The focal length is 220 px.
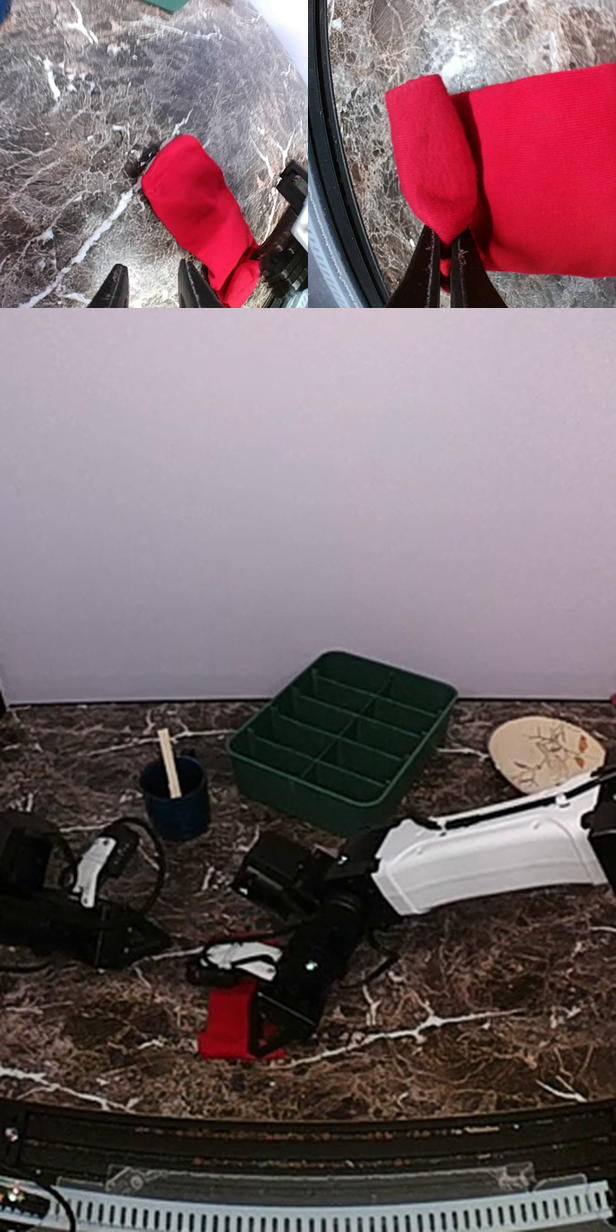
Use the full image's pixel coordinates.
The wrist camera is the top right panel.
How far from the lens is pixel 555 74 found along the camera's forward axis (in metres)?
0.059

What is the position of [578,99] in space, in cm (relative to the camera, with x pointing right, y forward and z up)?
(3.4, 5.7, 1.6)

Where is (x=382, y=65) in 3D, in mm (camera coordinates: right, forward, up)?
(-39, 99, 45)

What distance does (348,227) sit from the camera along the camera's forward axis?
5.67 inches

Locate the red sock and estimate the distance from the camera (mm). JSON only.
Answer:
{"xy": [554, 160], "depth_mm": 64}

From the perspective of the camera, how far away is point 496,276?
95 mm

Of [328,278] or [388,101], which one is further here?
[328,278]

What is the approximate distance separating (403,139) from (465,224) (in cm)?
3.5

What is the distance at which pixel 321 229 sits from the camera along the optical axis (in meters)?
0.163

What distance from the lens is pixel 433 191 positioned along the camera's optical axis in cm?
7.0

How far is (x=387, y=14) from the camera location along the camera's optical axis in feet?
0.301

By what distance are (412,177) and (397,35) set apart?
2.73 inches

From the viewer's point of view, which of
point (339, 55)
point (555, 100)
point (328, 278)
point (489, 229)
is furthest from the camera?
point (328, 278)

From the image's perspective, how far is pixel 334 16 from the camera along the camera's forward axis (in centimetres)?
11.0

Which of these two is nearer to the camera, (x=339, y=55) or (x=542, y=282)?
(x=542, y=282)

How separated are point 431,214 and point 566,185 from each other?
44mm

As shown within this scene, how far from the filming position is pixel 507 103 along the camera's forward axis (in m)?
0.068

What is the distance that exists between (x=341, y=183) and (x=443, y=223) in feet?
0.349
